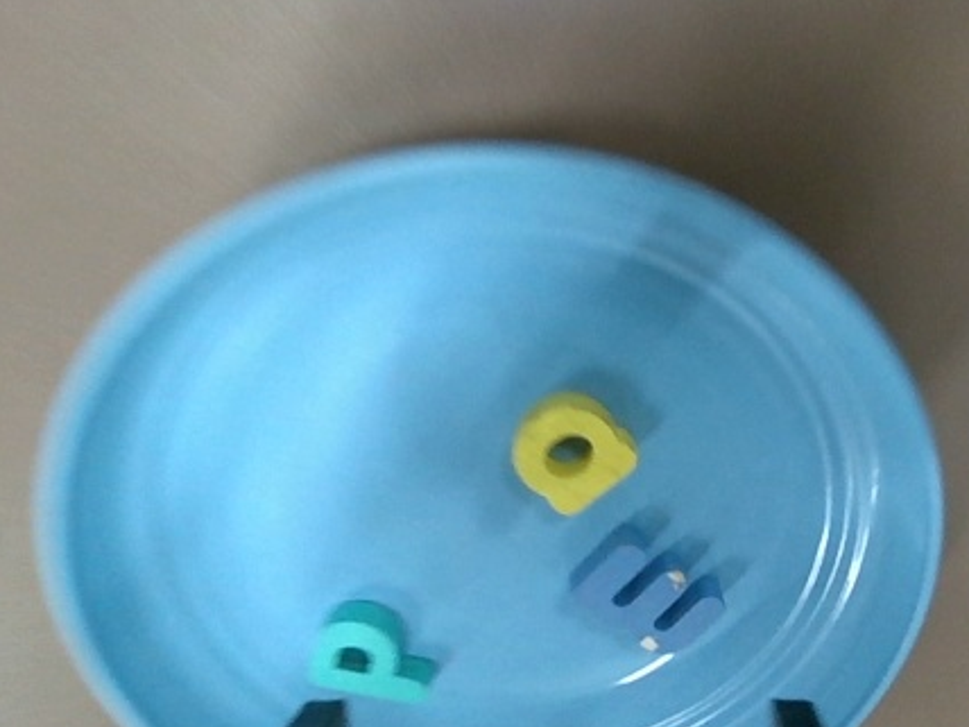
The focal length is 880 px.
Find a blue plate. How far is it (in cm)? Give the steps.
Location: (134, 440)
Opposite edges: (35, 510), (942, 510)
Apparent size = 942 - 35 = 907 px
Physical size ≈ 19.1 cm
Depth = focal length · physical size / apparent size = 880 · 19.1 / 907 = 18.5 cm
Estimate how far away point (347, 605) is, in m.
0.218
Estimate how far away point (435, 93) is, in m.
0.176
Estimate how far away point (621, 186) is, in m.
0.162
